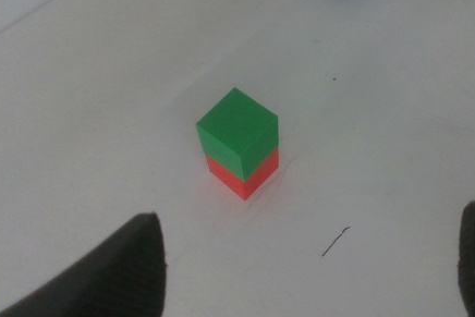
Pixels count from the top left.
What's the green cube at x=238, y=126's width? The green cube at x=238, y=126 is approximately 6.6 cm in width.
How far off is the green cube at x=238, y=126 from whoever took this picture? In this image, the depth of the green cube at x=238, y=126 is roughly 41.8 cm.
